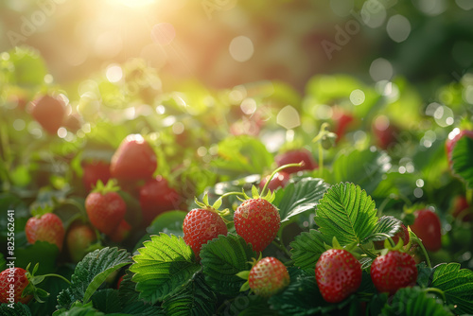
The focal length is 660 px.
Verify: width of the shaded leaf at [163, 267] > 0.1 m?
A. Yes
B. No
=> B
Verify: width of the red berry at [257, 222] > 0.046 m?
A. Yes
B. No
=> B
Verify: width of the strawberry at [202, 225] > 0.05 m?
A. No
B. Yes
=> A
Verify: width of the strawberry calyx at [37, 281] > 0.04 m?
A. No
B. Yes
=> A
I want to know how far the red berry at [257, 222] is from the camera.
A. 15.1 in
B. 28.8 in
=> A
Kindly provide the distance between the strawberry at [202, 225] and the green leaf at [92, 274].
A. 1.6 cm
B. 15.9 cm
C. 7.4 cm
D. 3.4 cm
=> C
